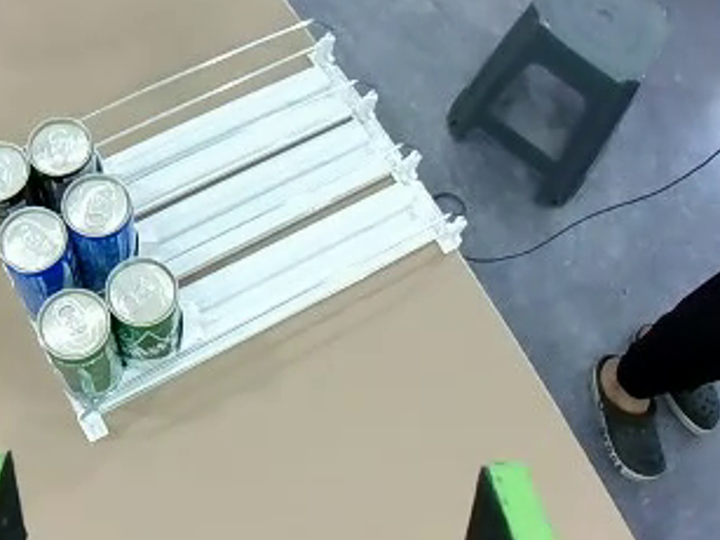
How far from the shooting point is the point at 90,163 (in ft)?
2.08

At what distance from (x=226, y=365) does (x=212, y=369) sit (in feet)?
0.04

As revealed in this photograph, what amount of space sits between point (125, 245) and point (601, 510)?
47.3 cm

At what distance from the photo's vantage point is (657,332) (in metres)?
1.46

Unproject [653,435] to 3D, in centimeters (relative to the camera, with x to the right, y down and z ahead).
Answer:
(61.9, 34.2, 167.7)

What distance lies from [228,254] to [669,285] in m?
1.42

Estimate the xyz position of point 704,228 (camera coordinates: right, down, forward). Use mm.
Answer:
(850, -95, 1960)

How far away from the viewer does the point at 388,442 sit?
0.71 m

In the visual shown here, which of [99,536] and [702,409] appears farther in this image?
[702,409]

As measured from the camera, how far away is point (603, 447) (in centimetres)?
172.5

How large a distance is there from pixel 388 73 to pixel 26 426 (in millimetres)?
1448

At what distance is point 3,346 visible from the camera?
0.68 metres

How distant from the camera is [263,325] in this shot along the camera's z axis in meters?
0.72

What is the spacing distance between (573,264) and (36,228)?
146.5 cm

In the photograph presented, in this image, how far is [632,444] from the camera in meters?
1.66

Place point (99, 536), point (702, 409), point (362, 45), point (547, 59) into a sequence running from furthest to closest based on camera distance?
point (362, 45), point (702, 409), point (547, 59), point (99, 536)

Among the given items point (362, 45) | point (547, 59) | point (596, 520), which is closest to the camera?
point (596, 520)

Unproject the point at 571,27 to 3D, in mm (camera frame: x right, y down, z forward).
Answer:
(411, -454, 1533)

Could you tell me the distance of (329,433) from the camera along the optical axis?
2.308 feet

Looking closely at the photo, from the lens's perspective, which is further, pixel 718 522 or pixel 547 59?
pixel 718 522

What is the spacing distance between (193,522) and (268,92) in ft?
1.35

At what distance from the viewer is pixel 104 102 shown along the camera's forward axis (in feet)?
2.55

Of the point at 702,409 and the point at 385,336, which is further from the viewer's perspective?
the point at 702,409
